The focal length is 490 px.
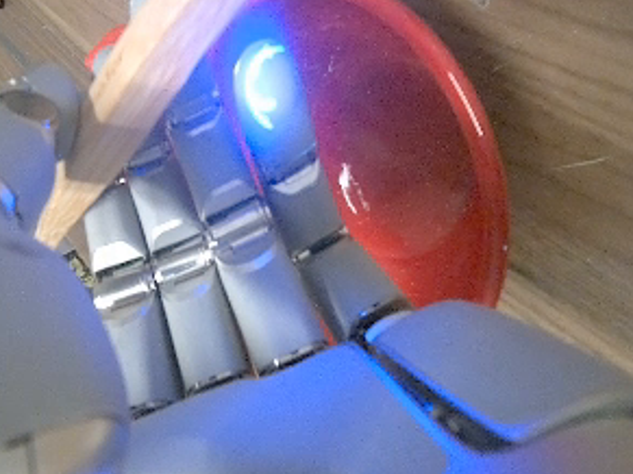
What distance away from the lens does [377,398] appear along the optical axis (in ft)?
0.251

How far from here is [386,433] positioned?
71 mm

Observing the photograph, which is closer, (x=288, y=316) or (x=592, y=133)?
(x=288, y=316)

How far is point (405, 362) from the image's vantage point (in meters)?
0.084

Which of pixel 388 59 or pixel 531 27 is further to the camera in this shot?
pixel 388 59

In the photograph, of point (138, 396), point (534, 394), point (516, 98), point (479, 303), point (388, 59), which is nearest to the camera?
point (534, 394)

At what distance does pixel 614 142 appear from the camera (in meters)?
0.183

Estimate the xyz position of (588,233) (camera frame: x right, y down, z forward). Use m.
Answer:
(0.091, 0.000, 0.197)

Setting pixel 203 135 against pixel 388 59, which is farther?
pixel 388 59

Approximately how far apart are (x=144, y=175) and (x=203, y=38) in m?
0.034

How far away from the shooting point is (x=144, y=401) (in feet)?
0.333

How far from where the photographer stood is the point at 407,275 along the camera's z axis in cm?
24.5

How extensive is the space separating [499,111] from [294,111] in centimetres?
10.9

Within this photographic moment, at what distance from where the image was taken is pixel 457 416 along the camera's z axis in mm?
74

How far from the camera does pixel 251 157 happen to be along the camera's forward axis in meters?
0.127

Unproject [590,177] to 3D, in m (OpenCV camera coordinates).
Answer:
(0.088, -0.018, 0.191)

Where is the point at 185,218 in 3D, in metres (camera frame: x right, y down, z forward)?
(-0.033, -0.004, 0.118)

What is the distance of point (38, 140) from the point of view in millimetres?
87

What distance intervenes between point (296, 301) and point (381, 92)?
14.2 cm

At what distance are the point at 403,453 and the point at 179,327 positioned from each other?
0.204ft

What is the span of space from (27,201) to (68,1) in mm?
412

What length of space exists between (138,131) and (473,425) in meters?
0.090

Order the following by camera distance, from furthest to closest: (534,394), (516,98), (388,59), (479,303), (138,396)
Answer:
(388,59)
(516,98)
(479,303)
(138,396)
(534,394)
